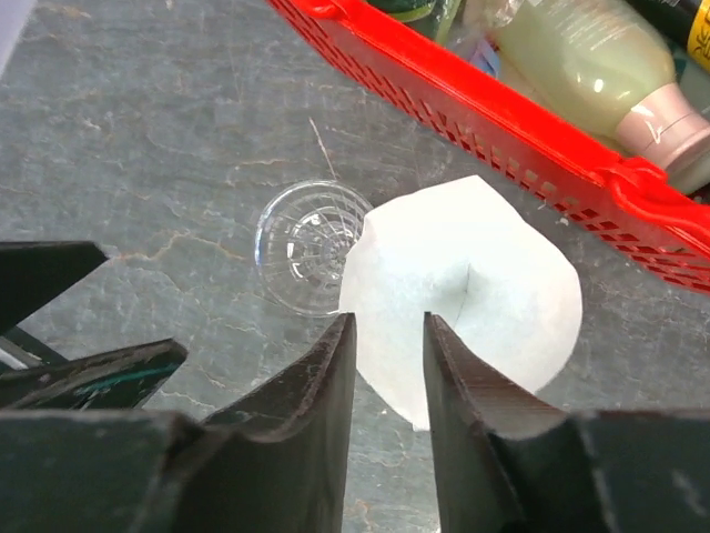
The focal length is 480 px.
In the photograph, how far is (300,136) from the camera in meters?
0.468

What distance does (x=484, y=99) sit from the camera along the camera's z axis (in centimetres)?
19.7

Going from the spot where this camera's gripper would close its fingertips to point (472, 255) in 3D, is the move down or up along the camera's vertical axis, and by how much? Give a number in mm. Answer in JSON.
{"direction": "up", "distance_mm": 22}

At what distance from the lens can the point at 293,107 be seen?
47.1 centimetres

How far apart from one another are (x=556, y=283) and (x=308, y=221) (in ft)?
0.984

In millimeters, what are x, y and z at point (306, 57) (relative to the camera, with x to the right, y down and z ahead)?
(-46, -204, 470)

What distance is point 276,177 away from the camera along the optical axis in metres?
0.471

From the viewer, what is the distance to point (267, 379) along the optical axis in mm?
464

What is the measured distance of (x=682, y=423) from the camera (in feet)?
0.104

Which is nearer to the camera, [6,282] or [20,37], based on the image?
[6,282]

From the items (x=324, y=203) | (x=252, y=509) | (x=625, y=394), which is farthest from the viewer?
(x=324, y=203)

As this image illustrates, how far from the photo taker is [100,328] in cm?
51.0

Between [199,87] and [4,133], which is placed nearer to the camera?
[199,87]

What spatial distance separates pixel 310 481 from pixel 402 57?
18.7cm

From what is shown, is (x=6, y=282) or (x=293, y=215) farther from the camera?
(x=293, y=215)

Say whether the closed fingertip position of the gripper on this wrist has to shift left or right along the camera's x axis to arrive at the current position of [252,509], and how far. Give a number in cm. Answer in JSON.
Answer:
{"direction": "left", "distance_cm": 2.2}

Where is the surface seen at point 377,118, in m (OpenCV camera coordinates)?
(0.022, -0.139, 0.449)

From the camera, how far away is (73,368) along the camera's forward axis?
7.08 inches

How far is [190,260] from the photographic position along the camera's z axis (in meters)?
0.489

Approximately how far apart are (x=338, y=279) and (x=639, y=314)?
266 millimetres

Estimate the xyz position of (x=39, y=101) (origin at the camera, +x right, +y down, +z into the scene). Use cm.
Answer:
(-33.9, -17.8, 54.2)

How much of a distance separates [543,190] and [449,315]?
185 millimetres

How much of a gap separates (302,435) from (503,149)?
27.5 centimetres

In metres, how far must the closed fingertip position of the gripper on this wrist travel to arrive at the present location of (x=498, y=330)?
0.074

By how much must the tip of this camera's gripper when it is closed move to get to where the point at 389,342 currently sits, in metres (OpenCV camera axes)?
(0.005, 0.016, 0.064)

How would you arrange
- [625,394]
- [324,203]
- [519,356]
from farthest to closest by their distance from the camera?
[324,203] > [625,394] > [519,356]

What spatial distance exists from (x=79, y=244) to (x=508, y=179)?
0.329 m
